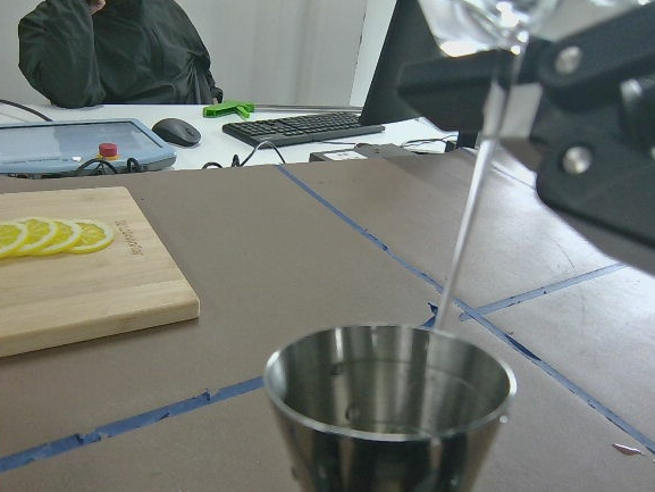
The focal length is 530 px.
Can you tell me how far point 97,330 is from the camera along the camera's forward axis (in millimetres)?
383

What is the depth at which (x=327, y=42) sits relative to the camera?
2411mm

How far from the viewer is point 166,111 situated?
1293 mm

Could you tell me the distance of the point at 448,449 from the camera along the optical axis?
0.152 m

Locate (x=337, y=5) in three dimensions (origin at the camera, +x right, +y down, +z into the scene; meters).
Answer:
(0.045, -1.050, 2.321)

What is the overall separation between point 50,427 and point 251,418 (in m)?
0.119

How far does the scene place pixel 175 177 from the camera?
67.9cm

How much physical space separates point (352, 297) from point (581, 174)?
39.4 centimetres

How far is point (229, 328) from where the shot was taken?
423mm

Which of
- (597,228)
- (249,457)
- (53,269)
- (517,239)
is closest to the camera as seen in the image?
(597,228)

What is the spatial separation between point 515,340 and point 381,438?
0.361 metres

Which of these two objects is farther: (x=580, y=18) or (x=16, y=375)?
(x=16, y=375)

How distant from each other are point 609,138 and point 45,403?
343mm

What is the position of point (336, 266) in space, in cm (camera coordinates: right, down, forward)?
(0.9, 2.1, 54.1)

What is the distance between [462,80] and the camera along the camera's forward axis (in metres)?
0.151

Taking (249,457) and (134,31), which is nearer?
(249,457)

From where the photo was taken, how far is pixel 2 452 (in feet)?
0.961

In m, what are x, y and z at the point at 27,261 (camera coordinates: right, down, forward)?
(-0.243, 0.013, 0.429)

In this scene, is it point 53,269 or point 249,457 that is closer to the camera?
point 249,457

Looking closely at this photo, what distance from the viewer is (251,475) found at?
30.5cm

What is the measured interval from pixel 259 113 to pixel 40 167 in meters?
0.691

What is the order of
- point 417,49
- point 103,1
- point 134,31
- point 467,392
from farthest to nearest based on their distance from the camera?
1. point 134,31
2. point 103,1
3. point 417,49
4. point 467,392

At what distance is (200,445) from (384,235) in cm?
36.3
